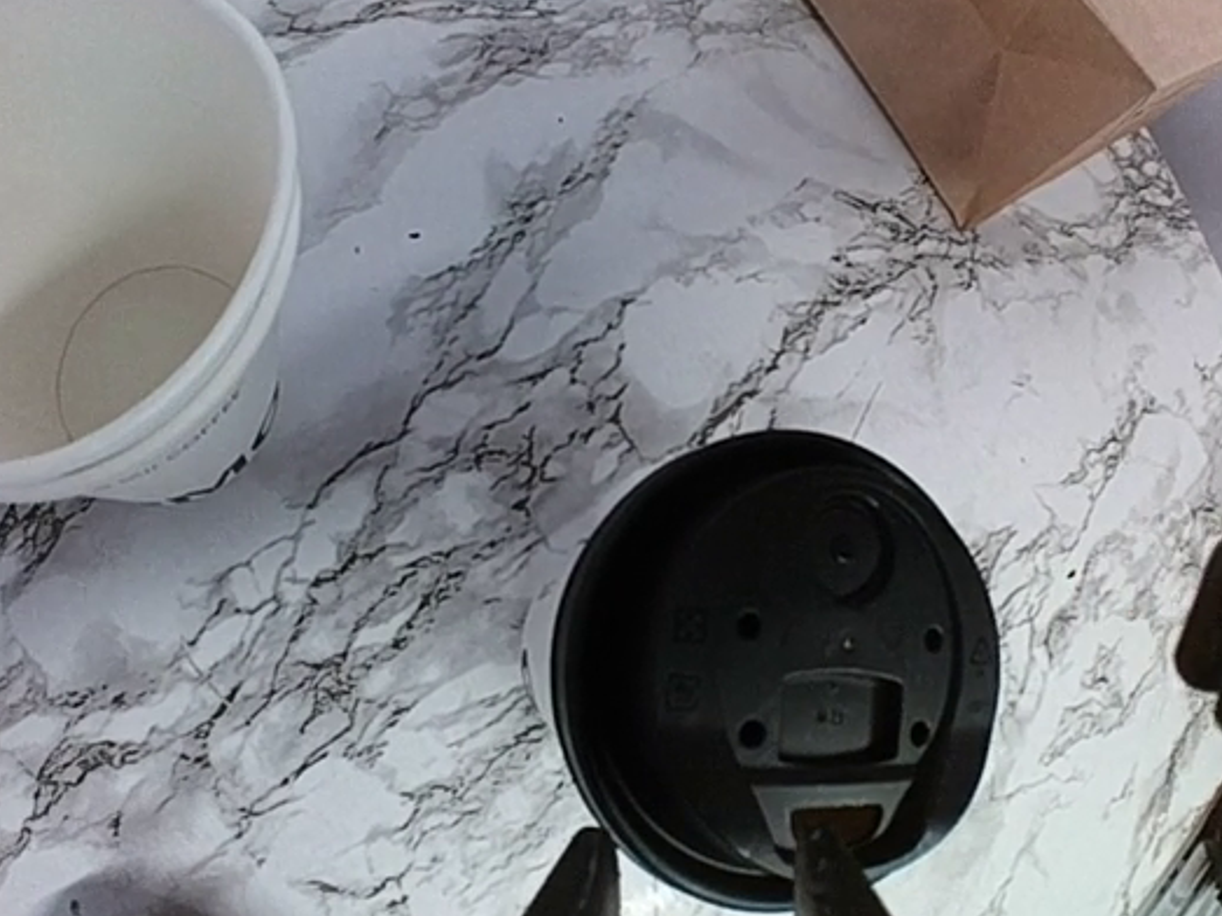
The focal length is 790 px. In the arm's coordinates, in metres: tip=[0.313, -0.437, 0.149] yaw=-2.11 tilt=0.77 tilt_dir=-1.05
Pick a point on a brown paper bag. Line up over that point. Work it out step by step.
Brown paper bag: pixel (1024, 12)
Spot straight below the gripper: (651, 826)
Offset right in the picture ≈ 0.164 m
Offset up in the picture ≈ 0.252 m
Picture right, in the arm's axes = (cos(yaw), sin(yaw)) = (cos(-2.11), sin(-2.11)) = (-0.513, -0.858)
Picture up, in the arm's axes = (-sin(yaw), cos(yaw)) = (0.858, -0.513)
Move = offset right * picture right + offset up * picture up = 0.164 * (-0.513, -0.858) + 0.252 * (0.858, -0.513) = (0.132, -0.270) m
Goal = tip + move = (0.313, -0.437) + (0.132, -0.270) = (0.445, -0.707) m
Length of the move = sqrt(0.132^2 + (-0.270)^2) = 0.301 m
Lined up before moving (within 0.02 m)? 0.301 >= 0.02, so no
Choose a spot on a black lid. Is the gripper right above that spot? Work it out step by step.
Black lid: pixel (774, 629)
Spot straight below the gripper: (651, 826)
Offset right in the picture ≈ 0.019 m
Offset up in the picture ≈ 0.030 m
Picture right, in the arm's axes = (cos(yaw), sin(yaw)) = (cos(-2.11), sin(-2.11)) = (-0.513, -0.858)
Picture up, in the arm's axes = (-sin(yaw), cos(yaw)) = (0.858, -0.513)
Move = offset right * picture right + offset up * picture up = 0.019 * (-0.513, -0.858) + 0.030 * (0.858, -0.513) = (0.016, -0.032) m
Goal = tip + move = (0.313, -0.437) + (0.016, -0.032) = (0.329, -0.469) m
Length of the move = sqrt(0.016^2 + (-0.032)^2) = 0.036 m
Lined up (within 0.02 m)? 0.036 >= 0.02, so no
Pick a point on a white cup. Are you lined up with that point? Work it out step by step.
White cup: pixel (120, 188)
Spot straight below the gripper: (651, 826)
Offset right in the picture ≈ -0.108 m
Offset up in the picture ≈ 0.117 m
Picture right, in the arm's axes = (cos(yaw), sin(yaw)) = (cos(-2.11), sin(-2.11)) = (-0.513, -0.858)
Picture up, in the arm's axes = (-sin(yaw), cos(yaw)) = (0.858, -0.513)
Move = offset right * picture right + offset up * picture up = -0.108 * (-0.513, -0.858) + 0.117 * (0.858, -0.513) = (0.156, 0.033) m
Goal = tip + move = (0.313, -0.437) + (0.156, 0.033) = (0.469, -0.404) m
Length of the move = sqrt(0.156^2 + 0.033^2) = 0.159 m
Lined up (within 0.02 m)? 0.159 >= 0.02, so no
